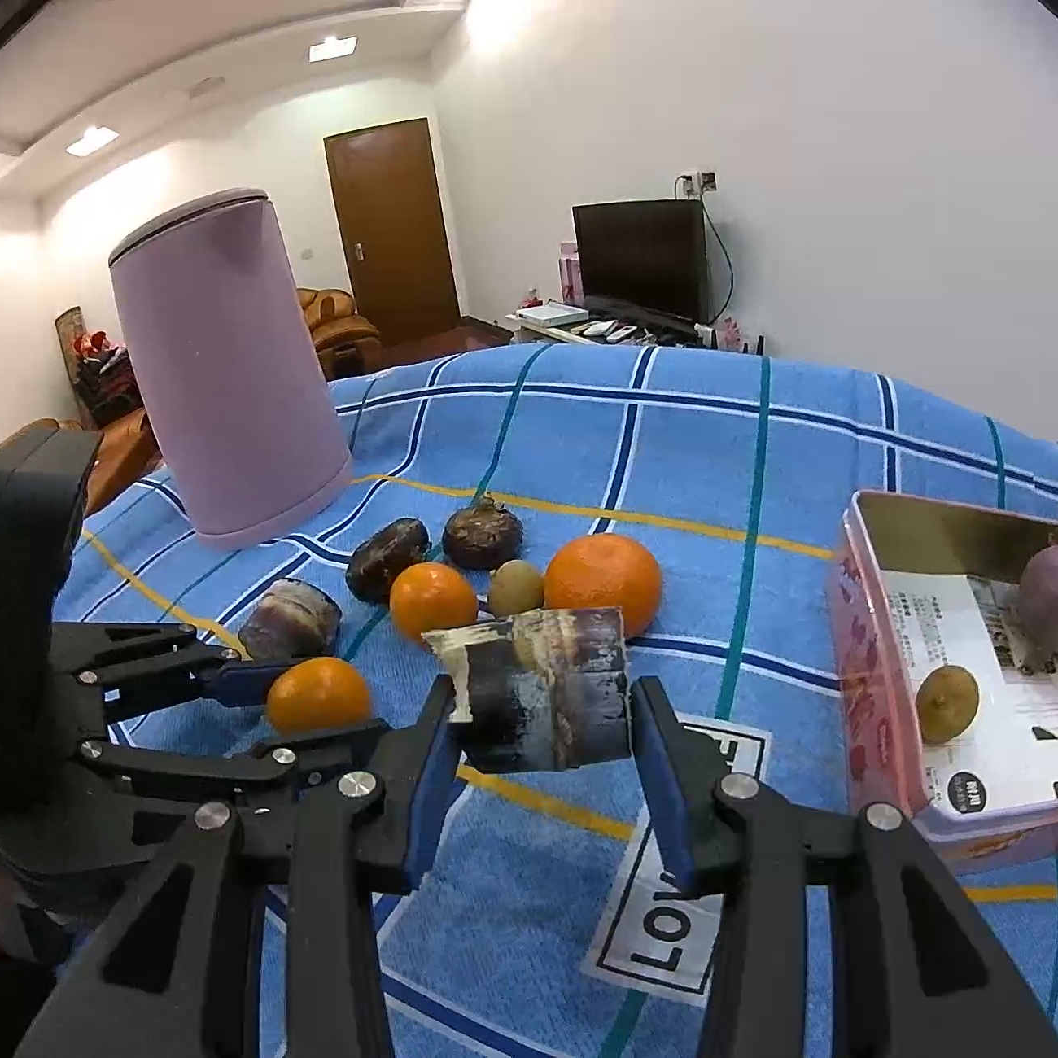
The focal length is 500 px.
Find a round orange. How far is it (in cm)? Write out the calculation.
Location: (603, 567)
Edges: (551, 559), (660, 598)
Apparent span = sqrt((660 - 551)^2 + (598 - 559)^2) = 116 px
Real span: about 4.6 cm
Distance = focal length * real span / apparent span = 500 * 4.6 / 116 = 19.8 cm
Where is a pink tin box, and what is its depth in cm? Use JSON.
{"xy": [906, 534], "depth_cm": 18.9}
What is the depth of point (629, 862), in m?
0.13
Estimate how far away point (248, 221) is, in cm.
20.0
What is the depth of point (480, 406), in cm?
32.5
